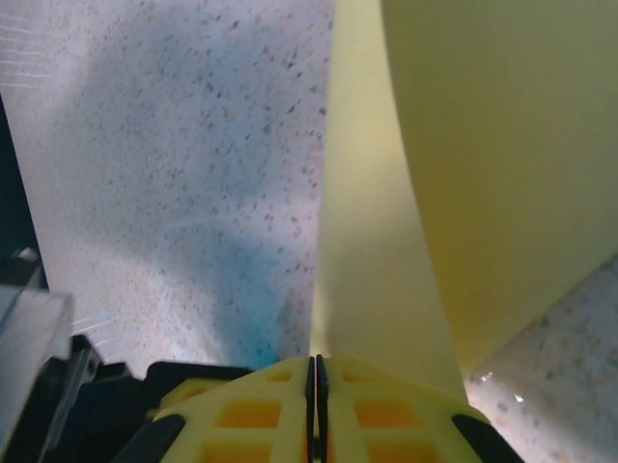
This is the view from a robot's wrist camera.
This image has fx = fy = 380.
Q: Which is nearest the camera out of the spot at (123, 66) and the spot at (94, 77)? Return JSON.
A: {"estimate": "spot at (123, 66)"}
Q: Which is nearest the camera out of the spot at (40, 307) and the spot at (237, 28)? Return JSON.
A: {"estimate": "spot at (40, 307)"}
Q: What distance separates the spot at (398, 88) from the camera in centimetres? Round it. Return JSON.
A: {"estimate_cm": 9}
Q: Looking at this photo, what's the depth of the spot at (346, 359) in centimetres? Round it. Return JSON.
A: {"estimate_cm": 8}
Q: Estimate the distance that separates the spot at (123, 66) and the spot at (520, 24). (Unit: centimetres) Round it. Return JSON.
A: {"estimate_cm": 21}
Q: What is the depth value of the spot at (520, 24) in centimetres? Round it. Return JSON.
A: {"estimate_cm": 7}
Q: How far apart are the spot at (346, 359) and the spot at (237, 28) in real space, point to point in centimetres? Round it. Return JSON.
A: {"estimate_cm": 12}
